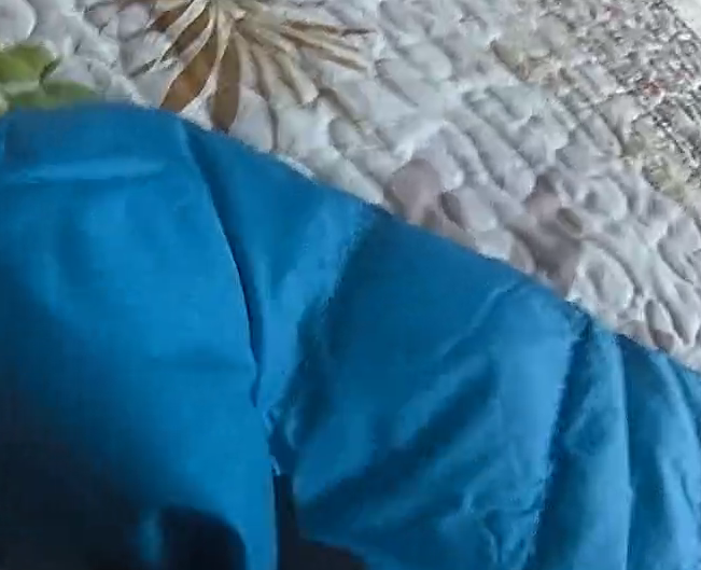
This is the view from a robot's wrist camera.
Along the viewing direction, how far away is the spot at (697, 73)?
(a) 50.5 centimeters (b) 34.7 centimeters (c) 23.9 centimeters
b
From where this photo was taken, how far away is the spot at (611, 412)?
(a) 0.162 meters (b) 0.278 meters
a
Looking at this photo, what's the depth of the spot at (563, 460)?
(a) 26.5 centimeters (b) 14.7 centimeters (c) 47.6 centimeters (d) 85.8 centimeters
b
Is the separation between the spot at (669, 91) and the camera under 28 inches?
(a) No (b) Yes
b
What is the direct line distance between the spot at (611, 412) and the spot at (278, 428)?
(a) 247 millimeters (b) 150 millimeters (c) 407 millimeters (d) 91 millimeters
d
